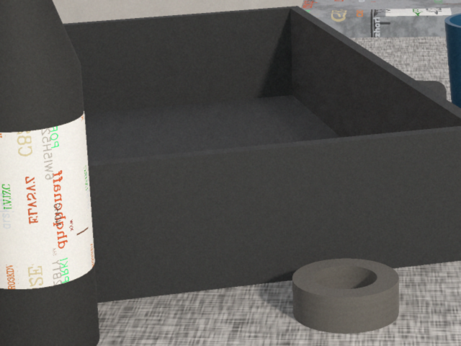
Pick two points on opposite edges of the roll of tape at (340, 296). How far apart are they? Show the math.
Actual span ≈ 5.3 cm
Edge pixels: (292, 296), (398, 296)
Apparent span = 398 − 292 = 106 px
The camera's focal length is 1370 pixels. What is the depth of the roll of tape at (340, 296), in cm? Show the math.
Depth = focal length × actual span ÷ apparent span = 1370 × 5.3 ÷ 106 = 68.5 cm
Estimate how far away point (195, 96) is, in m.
1.109
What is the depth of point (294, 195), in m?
0.727
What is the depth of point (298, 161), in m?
0.722
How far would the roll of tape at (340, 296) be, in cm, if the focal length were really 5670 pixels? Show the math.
Depth = focal length × actual span ÷ apparent span = 5670 × 5.3 ÷ 106 = 283.5 cm
